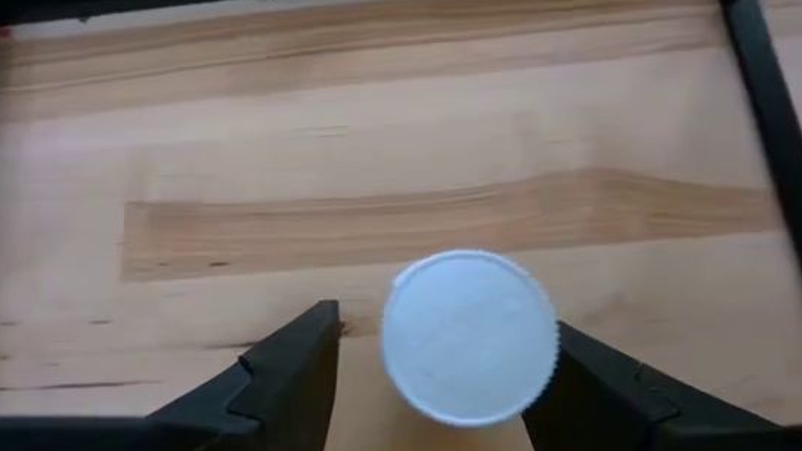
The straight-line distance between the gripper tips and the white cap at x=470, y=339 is 4.0 centimetres.
